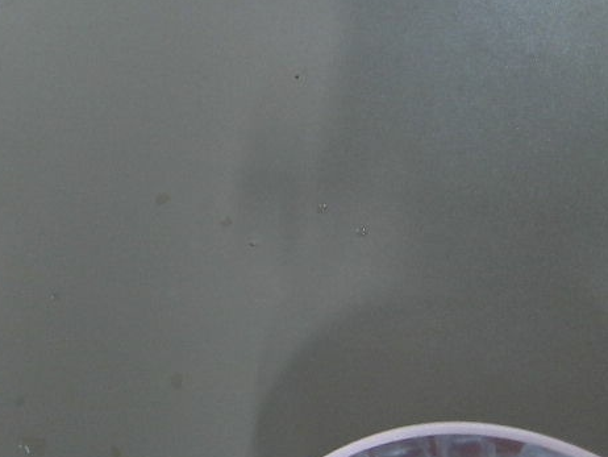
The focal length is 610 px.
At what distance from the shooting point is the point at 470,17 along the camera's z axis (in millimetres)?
319

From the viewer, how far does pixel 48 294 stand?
362 mm

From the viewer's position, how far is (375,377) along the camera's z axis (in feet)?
1.03

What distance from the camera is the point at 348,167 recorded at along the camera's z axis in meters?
0.33

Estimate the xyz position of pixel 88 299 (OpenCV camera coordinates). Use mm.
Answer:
(-124, 41, 356)

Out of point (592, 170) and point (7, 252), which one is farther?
point (7, 252)

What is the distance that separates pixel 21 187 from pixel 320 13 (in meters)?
0.21

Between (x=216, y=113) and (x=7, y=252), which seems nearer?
(x=216, y=113)

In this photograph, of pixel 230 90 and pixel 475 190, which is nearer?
pixel 475 190

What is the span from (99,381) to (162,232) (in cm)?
9.1

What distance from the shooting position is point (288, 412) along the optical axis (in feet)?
1.06

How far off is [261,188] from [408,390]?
13.2 centimetres

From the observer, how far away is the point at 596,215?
29.7cm

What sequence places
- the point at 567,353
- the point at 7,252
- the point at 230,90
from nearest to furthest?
1. the point at 567,353
2. the point at 230,90
3. the point at 7,252

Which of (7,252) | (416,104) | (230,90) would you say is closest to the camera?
(416,104)

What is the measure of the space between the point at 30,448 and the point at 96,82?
0.707 ft

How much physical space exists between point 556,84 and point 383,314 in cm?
14.7

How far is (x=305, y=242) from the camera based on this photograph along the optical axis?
0.33 meters

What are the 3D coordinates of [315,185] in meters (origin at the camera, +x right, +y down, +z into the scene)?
(0.006, -0.024, 0.331)

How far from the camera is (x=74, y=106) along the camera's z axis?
1.210ft

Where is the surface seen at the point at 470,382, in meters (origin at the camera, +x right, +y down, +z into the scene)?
(0.083, 0.077, 0.305)

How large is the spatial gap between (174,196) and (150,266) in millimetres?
42

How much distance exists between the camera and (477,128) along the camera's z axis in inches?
12.34
